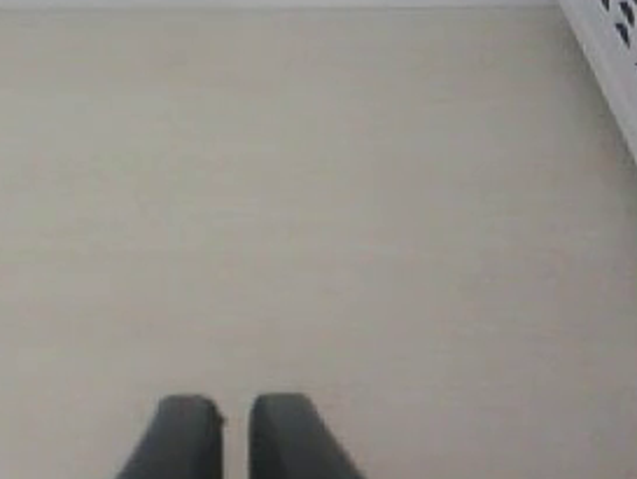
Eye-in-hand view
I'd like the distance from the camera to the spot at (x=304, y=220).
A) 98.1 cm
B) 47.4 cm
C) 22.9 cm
B) 47.4 cm
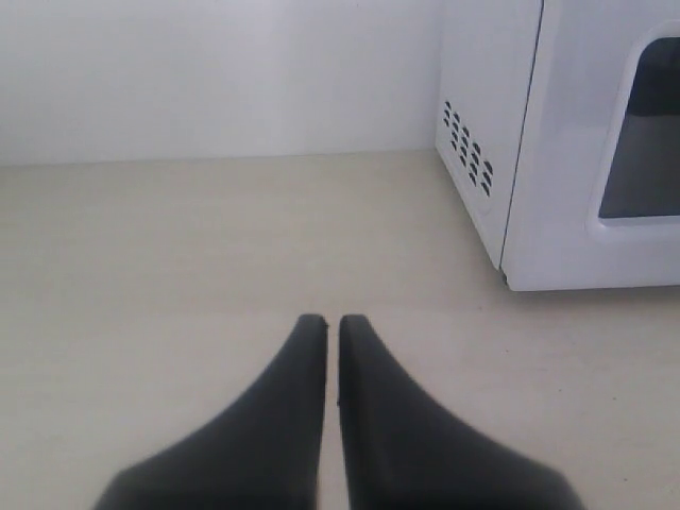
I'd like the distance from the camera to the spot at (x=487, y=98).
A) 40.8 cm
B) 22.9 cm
A) 40.8 cm
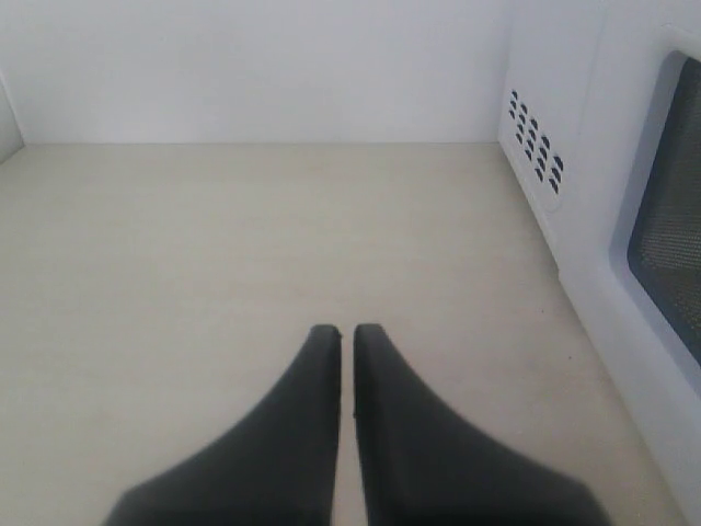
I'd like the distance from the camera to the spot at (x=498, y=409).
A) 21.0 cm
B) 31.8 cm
B) 31.8 cm
